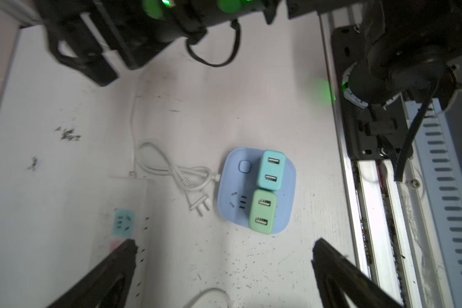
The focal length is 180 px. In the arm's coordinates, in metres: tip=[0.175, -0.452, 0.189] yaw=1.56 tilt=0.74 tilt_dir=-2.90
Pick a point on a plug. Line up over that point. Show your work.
Plug: pixel (269, 180)
Going straight down, the gripper lands at: (246, 215)
Offset right in the picture ≈ 0.031 m
Offset up in the picture ≈ 0.039 m
Picture right, in the arm's axes = (cos(yaw), sin(yaw)) = (cos(1.56), sin(1.56)) = (0.011, 1.000)
Picture up, in the arm's axes = (-sin(yaw), cos(yaw)) = (-1.000, 0.011)
Move = offset right · picture right + offset up · picture up = 0.031 · (0.011, 1.000) + 0.039 · (-1.000, 0.011) = (-0.039, 0.031) m
New position = tip + move = (0.175, -0.452) + (-0.039, 0.031) = (0.136, -0.421) m
Distance to move = √((-0.039)² + 0.031²) = 0.050 m
Already lined up (within 0.02 m)? 0.050 ≥ 0.02, so no
